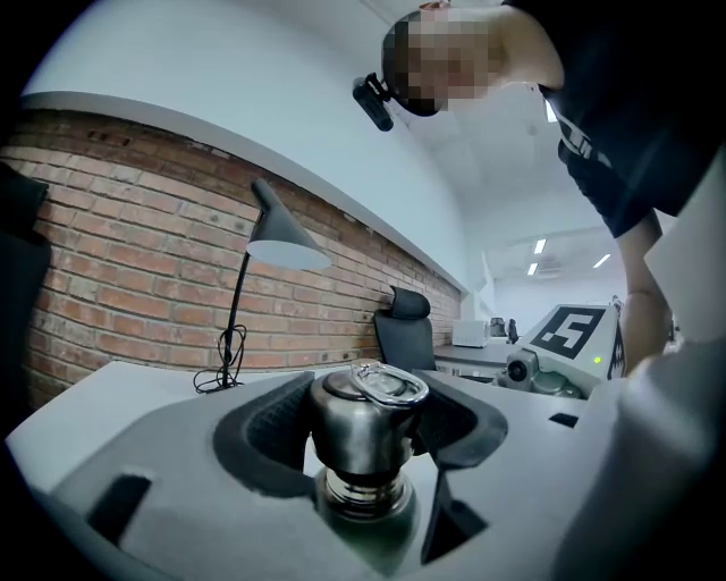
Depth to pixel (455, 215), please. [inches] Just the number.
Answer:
75.8
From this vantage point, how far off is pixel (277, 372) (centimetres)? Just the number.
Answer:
51.1
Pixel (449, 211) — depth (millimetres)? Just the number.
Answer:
1722
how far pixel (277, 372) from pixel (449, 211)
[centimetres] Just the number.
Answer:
211.3
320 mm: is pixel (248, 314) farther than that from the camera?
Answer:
yes
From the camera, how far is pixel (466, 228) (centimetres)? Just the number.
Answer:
219.8
